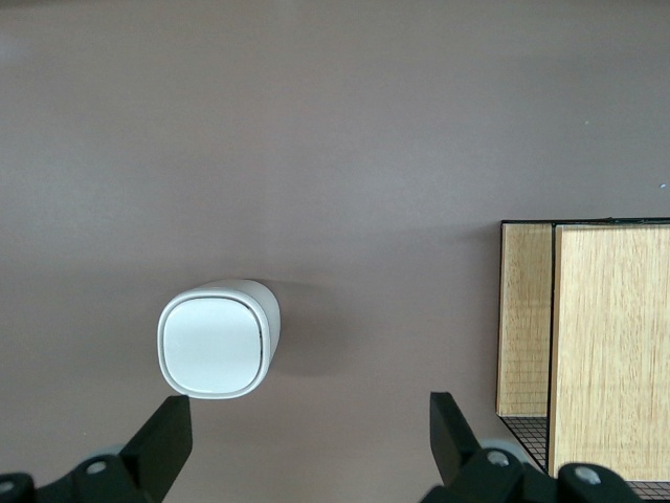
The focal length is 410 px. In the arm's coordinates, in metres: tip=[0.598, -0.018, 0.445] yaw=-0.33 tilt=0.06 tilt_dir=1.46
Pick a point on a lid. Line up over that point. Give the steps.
Lid: at (210, 343)
Going straight down, the gripper lands at: (339, 267)
Offset right in the picture ≈ -0.151 m
Offset up in the picture ≈ -0.072 m
Picture right, in the arm's axes = (cos(yaw), sin(yaw)) = (cos(-0.33), sin(-0.33)) = (0.946, -0.324)
Picture up, in the arm's axes = (-sin(yaw), cos(yaw)) = (0.324, 0.946)
Move = offset right × picture right + offset up × picture up = -0.151 × (0.946, -0.324) + (-0.072) × (0.324, 0.946) = (-0.166, -0.019) m
Goal = tip + move = (0.598, -0.018) + (-0.166, -0.019) = (0.432, -0.037) m
Length of the move = √((-0.166)² + (-0.019)²) = 0.167 m
Lined up already (within 0.02 m)? 0.167 ≥ 0.02, so no
